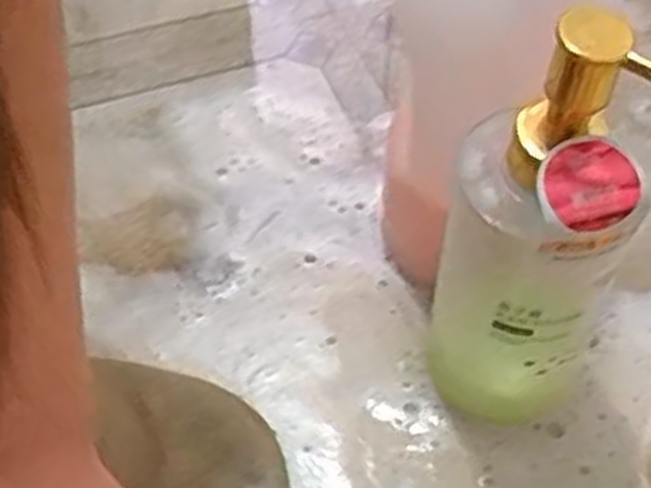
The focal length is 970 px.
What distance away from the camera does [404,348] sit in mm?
474

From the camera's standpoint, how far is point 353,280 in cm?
50.6

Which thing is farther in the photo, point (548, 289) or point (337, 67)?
point (337, 67)

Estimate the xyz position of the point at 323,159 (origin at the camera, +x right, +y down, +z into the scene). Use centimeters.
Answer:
(0.0, -4.8, 55.5)

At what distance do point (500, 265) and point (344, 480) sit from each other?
0.452ft

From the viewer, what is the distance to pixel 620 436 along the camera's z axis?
0.446m

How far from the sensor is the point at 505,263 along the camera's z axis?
1.181ft

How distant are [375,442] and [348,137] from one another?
0.637 ft

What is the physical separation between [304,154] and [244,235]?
2.59 inches

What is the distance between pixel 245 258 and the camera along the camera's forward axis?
1.689ft

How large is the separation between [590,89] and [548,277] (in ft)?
0.236

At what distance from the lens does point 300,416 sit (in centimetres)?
46.0

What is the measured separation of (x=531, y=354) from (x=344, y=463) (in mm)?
105

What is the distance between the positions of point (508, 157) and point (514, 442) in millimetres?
149

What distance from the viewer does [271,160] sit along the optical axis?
0.555m

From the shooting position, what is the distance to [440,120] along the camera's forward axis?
39.6 centimetres

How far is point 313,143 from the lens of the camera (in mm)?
564

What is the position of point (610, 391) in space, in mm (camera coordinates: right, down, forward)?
(139, 72, 460)

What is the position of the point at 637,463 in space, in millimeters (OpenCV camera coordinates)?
(145, 102, 437)

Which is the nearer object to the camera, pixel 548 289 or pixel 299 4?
pixel 548 289
